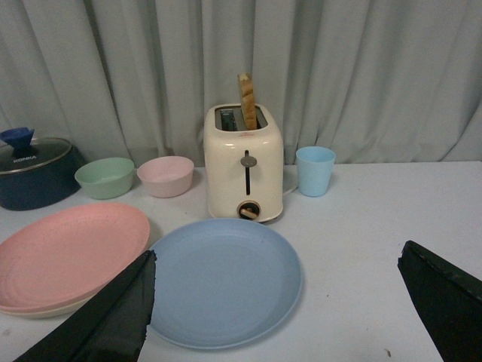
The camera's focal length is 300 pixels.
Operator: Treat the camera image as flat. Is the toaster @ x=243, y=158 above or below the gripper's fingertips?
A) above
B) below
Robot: A
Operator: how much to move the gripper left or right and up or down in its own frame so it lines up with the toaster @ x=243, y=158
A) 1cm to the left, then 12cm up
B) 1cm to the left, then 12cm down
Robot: B
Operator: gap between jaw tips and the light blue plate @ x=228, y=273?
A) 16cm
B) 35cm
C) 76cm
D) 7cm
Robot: B
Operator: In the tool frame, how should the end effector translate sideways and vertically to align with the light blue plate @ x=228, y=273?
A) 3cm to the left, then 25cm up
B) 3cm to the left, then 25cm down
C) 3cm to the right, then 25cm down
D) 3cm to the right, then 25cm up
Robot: B
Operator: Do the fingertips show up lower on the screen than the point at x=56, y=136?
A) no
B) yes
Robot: B
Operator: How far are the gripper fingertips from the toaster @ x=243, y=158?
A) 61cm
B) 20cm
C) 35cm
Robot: C
